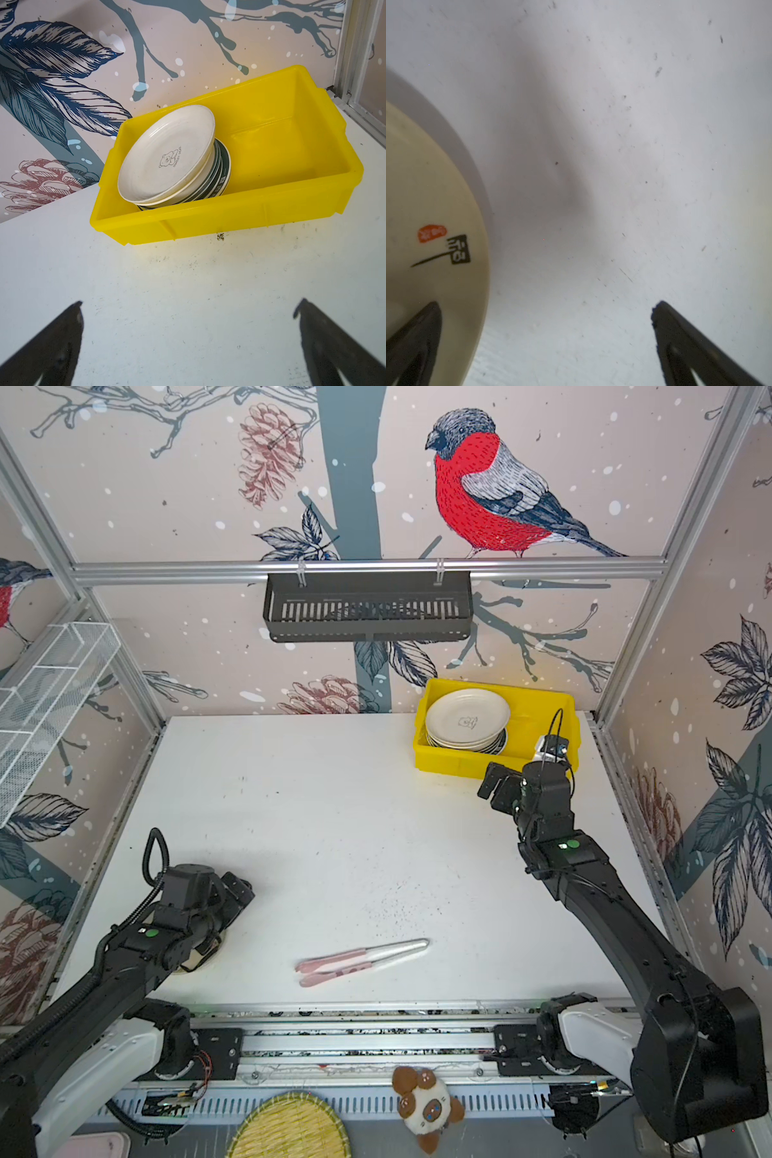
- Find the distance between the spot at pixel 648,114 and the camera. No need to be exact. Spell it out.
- seven inches
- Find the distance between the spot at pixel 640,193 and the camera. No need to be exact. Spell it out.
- seven inches
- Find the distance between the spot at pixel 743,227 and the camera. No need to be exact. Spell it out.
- eleven inches
